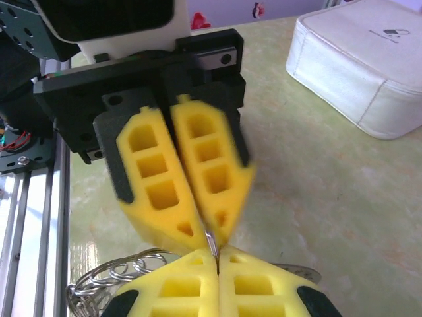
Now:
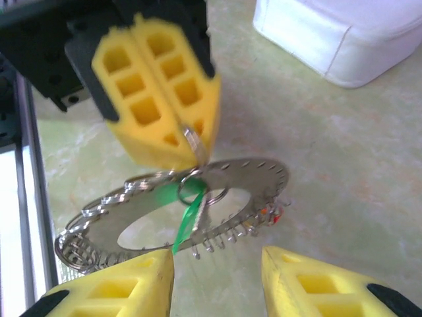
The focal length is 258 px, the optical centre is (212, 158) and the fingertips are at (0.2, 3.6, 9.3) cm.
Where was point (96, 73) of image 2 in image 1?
[119, 150]
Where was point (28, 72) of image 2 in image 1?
[62, 129]
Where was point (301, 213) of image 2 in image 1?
[322, 272]
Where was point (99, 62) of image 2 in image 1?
[124, 139]
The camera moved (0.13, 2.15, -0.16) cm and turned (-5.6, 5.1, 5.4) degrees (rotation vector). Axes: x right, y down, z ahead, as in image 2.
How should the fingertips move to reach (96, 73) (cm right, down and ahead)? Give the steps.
In image 1: (119, 150)
Lens distortion: small
With the camera's turn undone = (119, 150) rotated by (5.6, -5.1, -5.4) degrees = (90, 134)
Shift in y = 134 - 73 = 61 px
Pixels from centre = 134 - 158 = -24 px
Depth = (focal length * move down - pixels from centre * move ahead) / shift = (258 * 2.15 - (-24) * (-0.16)) / 61 = (554.7 - 3.84) / 61 = 550.86 / 61 = 9.0 cm
Right of the camera = (x - centre x) * depth / focal length = (96 - 212) * 9.0 / 258 = -4.0 cm
Down from the camera = (y - centre y) * depth / focal length = (73 - 158) * 9.0 / 258 = -3.0 cm
From the fingertips = (right, down, depth) - fingertips = (-4.0, -3.0, 9.0) - (0.2, 3.6, 9.3) = (-4.2, -6.6, -0.3) cm
If I closed now, would that point be between the fingertips? no
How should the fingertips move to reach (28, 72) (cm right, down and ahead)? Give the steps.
In image 1: (62, 129)
Lens distortion: small
With the camera's turn undone = (62, 129) rotated by (5.6, -5.1, -5.4) degrees = (24, 117)
Shift in y = 117 - 72 = 45 px
Pixels from centre = 117 - 158 = -41 px
Depth = (focal length * move down - pixels from centre * move ahead) / shift = (258 * 2.15 - (-41) * (-0.16)) / 45 = (554.7 - 6.56) / 45 = 548.14 / 45 = 12.2 cm
Right of the camera = (x - centre x) * depth / focal length = (28 - 212) * 12.2 / 258 = -8.7 cm
Down from the camera = (y - centre y) * depth / focal length = (72 - 158) * 12.2 / 258 = -4.1 cm
From the fingertips = (right, down, depth) - fingertips = (-8.7, -4.1, 12.2) - (0.2, 3.6, 9.3) = (-8.9, -7.7, 2.9) cm
If I closed now, would that point be between the fingertips? no
